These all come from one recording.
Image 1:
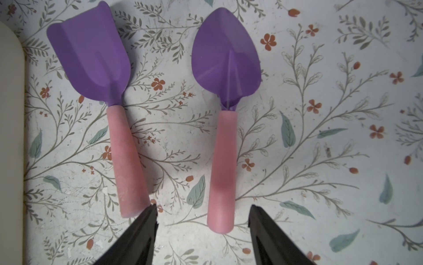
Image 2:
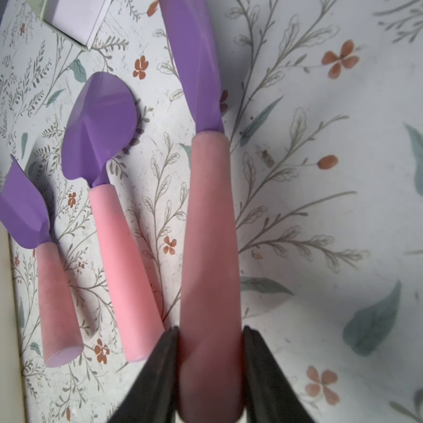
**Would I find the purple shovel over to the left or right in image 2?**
Left

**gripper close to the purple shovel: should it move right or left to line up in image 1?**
Left

